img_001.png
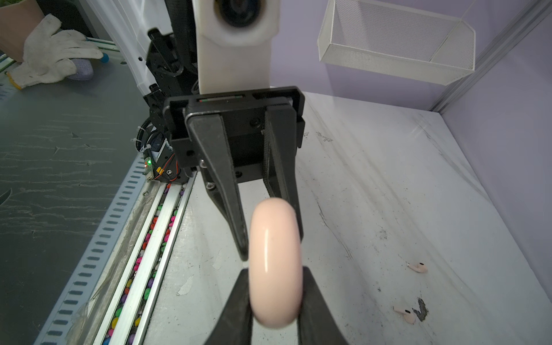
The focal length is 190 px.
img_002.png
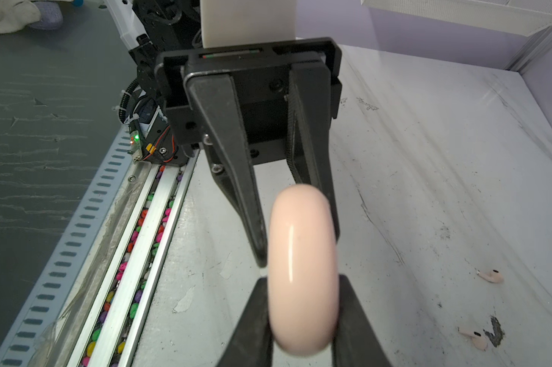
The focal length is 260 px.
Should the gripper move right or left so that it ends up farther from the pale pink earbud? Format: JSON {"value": "left"}
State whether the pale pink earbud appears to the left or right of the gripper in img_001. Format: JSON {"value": "right"}
